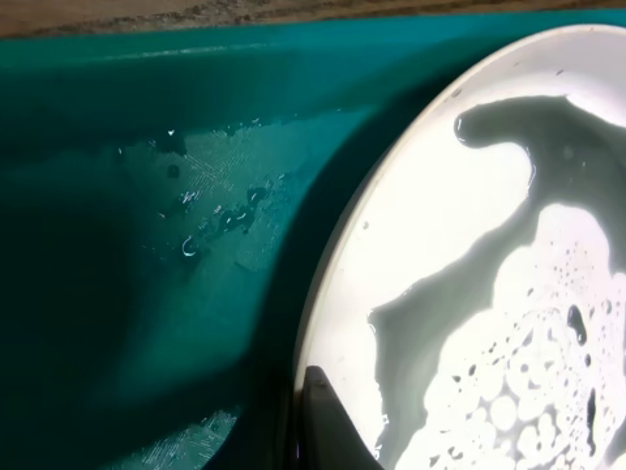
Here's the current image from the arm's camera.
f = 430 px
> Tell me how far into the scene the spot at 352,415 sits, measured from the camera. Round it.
11cm from the camera.
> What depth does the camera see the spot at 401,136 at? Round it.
Depth: 11cm.
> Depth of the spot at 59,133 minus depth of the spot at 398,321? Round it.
Approximately -4cm.
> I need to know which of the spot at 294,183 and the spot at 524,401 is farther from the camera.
The spot at 524,401 is the more distant one.
